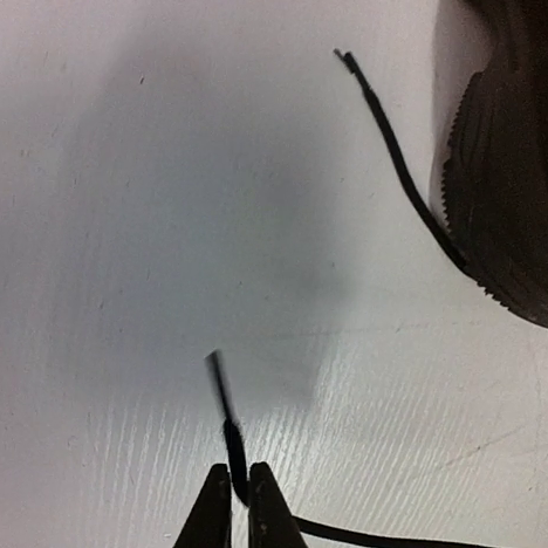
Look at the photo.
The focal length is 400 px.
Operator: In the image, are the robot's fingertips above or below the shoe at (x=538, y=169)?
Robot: Below.
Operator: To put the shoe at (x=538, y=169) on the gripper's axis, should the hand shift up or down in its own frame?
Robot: Up.
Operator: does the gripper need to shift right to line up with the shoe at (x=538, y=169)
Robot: yep
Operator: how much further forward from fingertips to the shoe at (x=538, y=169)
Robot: 3 centimeters forward.
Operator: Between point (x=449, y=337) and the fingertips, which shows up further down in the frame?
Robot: The fingertips.
